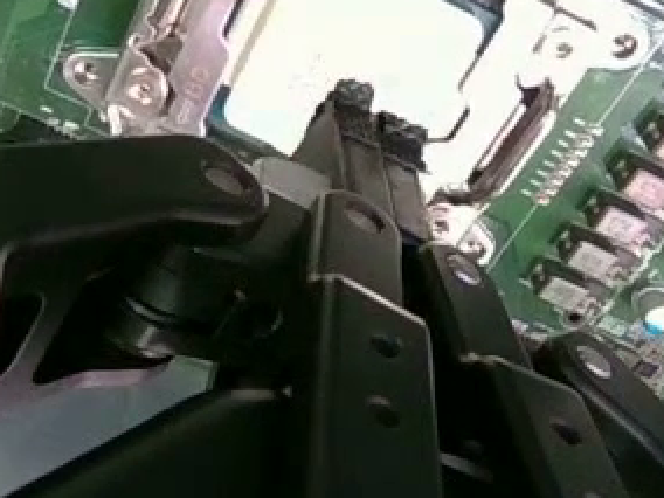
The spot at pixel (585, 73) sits 18.9 cm from the camera.
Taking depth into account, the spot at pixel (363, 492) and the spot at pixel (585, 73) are 13.8 cm apart.
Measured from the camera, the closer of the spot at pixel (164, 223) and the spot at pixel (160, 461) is the spot at pixel (160, 461).
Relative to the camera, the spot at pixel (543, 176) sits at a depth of 20.3 cm.
